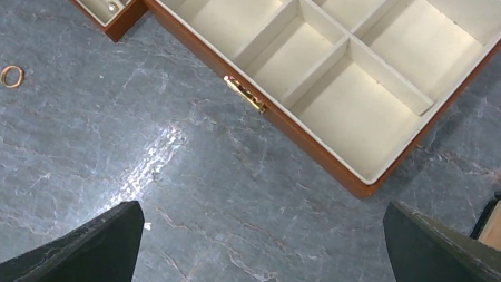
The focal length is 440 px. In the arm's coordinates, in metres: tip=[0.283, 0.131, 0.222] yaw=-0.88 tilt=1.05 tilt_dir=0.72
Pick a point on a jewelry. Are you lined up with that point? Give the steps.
Jewelry: at (13, 67)
Spot straight below the gripper: (277, 225)
Offset right in the image: about -0.233 m
Offset up in the image: about 0.139 m
Image right, in the arm's axes = (cos(yaw), sin(yaw)) = (cos(-0.88), sin(-0.88)) = (0.637, -0.771)
Image up, in the arm's axes = (-sin(yaw), cos(yaw)) = (0.771, 0.637)
Move = offset right * image right + offset up * image up = -0.233 * (0.637, -0.771) + 0.139 * (0.771, 0.637) = (-0.041, 0.268) m
Goal = tip + move = (0.283, 0.131) + (-0.041, 0.268) = (0.242, 0.399) m
Distance to move = sqrt((-0.041)^2 + 0.268^2) = 0.271 m
Lined up (within 0.02 m)? 0.271 >= 0.02, so no
